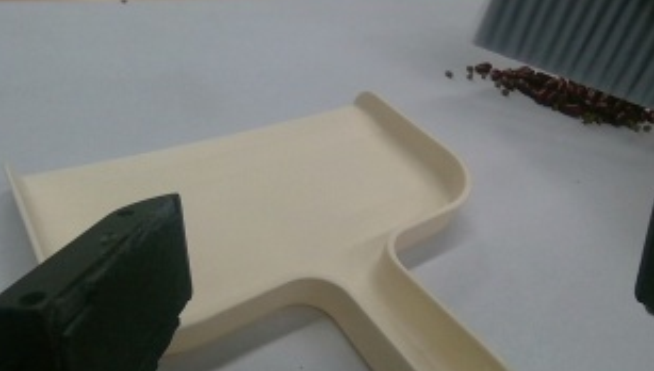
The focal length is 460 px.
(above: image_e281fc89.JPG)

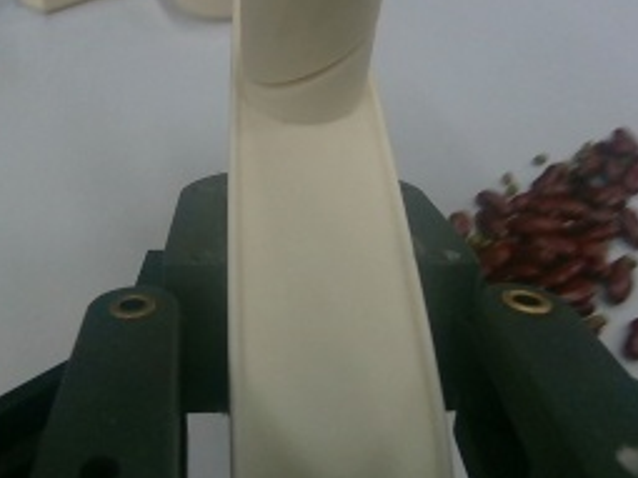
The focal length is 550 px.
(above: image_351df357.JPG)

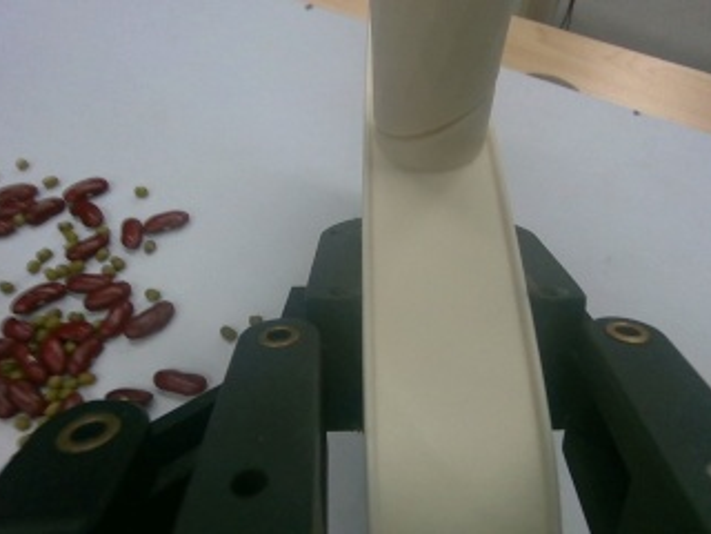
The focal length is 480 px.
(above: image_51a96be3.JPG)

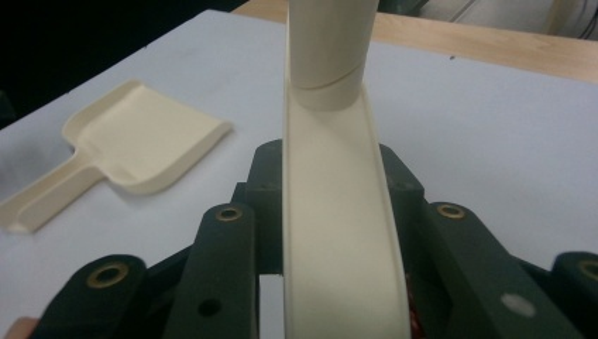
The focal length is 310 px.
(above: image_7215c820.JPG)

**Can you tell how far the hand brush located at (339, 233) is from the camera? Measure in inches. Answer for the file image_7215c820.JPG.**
I'd estimate 3 in.

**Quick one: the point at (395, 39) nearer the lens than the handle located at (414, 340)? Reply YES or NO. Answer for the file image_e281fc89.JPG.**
NO.

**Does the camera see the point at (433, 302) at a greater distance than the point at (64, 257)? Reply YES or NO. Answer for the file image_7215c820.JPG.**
NO.

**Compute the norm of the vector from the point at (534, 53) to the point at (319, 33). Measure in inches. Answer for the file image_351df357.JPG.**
Somewhere around 9 in.

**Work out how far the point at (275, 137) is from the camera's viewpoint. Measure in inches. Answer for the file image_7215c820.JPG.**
It's 10 in away.

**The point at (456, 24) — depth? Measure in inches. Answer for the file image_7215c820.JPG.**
Roughly 14 in.

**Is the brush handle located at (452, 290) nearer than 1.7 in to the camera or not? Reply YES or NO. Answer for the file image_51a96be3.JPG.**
NO.

